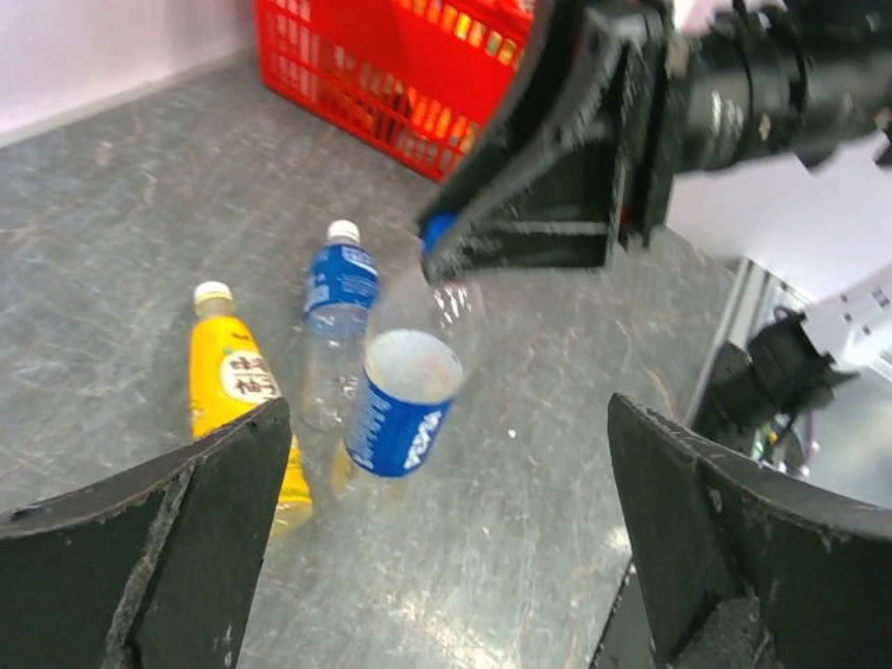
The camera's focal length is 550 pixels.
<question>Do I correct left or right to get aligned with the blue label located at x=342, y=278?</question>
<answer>Left, that's it.</answer>
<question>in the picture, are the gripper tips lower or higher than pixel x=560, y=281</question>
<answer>In the picture, the gripper tips appear lower than pixel x=560, y=281.</answer>
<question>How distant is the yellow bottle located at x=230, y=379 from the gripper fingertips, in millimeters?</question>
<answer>Approximately 302 millimeters.</answer>
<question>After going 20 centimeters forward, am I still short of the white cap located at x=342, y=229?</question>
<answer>yep</answer>
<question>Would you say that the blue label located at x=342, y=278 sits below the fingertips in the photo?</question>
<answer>Nope.</answer>
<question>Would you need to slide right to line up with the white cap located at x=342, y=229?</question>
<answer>nope</answer>
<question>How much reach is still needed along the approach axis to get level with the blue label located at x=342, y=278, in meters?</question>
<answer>0.27 meters in the pointing direction.</answer>
